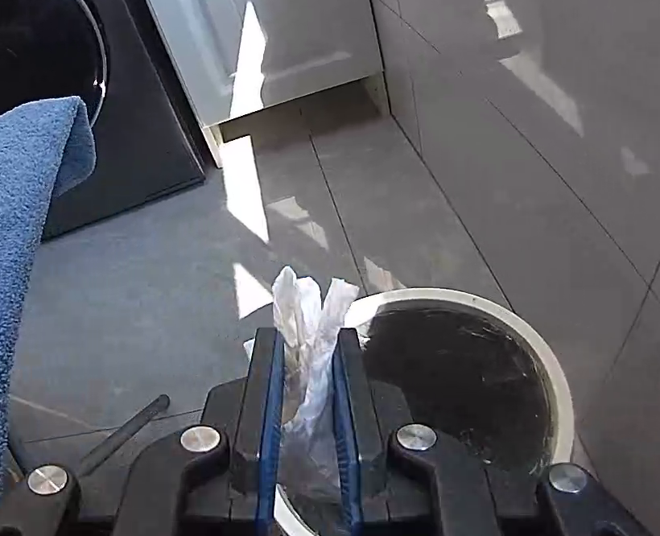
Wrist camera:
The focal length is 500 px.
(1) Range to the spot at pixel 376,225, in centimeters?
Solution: 87.7 cm
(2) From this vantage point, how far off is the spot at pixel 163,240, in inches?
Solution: 38.2 in
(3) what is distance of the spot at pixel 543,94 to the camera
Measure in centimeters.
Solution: 40.2 cm
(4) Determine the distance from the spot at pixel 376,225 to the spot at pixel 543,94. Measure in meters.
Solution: 0.495 m
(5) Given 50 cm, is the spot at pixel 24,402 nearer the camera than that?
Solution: No
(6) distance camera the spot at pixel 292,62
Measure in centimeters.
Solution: 93.1 cm
